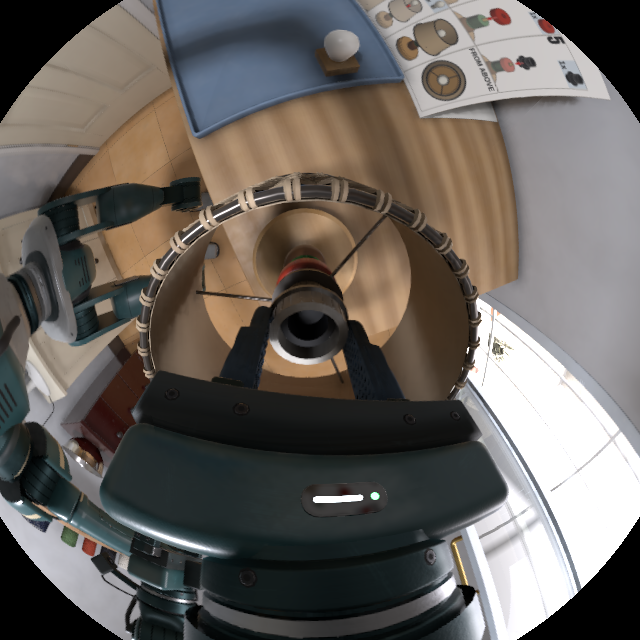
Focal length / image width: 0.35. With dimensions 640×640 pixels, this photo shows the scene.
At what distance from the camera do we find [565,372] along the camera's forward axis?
210.7cm

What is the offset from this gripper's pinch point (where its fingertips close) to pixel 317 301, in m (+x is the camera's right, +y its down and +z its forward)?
(0.007, -0.015, -0.023)

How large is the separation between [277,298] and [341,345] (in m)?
0.05

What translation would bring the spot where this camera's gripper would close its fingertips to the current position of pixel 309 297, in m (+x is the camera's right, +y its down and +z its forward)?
(0.002, -0.017, -0.020)

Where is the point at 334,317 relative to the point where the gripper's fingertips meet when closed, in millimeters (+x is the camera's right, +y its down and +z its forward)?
(17, -6, -17)

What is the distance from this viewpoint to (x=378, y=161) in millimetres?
270

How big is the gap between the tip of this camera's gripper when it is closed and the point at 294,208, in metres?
0.22

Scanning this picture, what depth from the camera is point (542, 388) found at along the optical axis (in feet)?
6.97

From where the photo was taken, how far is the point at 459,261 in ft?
0.23

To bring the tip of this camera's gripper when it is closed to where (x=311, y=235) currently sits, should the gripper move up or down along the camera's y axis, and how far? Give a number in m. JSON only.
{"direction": "up", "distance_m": 0.117}

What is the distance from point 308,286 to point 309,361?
0.170ft

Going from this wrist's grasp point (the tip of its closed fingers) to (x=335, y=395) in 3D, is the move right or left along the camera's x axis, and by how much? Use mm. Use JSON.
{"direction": "right", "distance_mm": 23}

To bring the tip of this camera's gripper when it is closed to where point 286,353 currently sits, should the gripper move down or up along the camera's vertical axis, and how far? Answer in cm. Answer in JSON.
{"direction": "down", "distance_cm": 1.8}

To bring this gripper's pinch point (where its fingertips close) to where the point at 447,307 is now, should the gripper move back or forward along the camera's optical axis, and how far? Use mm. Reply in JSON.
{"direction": "back", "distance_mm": 38}

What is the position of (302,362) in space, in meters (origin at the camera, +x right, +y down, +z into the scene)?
(-0.012, 0.029, 0.154)

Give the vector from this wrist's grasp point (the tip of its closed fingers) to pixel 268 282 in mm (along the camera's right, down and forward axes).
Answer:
(-66, -58, 163)

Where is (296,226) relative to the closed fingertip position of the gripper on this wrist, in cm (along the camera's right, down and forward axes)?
(-2.3, -12.8, 12.9)

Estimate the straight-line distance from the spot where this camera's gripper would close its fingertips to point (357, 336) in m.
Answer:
0.04

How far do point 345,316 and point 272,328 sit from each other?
49 mm

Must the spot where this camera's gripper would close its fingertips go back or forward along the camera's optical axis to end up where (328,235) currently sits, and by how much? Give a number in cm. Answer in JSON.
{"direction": "forward", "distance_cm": 13.7}
